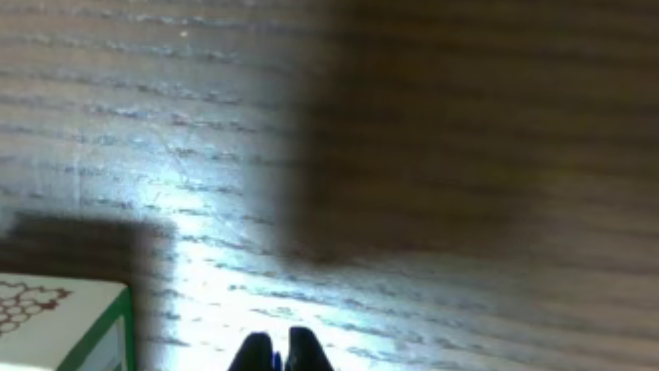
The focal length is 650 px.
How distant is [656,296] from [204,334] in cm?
7.6

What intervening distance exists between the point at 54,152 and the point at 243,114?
0.115ft

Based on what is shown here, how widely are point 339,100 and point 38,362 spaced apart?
0.06 metres

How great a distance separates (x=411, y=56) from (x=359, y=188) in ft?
0.08

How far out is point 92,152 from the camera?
110mm

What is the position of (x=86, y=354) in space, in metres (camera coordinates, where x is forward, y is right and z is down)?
(0.099, -0.038, 0.026)

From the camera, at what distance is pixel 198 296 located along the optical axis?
116 mm

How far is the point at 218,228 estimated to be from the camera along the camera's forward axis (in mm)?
112

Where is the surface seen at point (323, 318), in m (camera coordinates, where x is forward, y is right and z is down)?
(0.115, -0.001, 0.023)

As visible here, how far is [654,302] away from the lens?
111 millimetres

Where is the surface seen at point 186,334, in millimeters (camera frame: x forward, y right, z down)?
(118, -26, 27)

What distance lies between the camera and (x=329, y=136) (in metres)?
0.11

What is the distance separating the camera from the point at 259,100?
106mm

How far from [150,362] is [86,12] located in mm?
64

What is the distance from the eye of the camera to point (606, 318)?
0.11 metres

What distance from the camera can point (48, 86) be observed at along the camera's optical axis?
107mm

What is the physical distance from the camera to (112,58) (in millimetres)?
105

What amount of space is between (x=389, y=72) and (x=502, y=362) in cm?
5.3
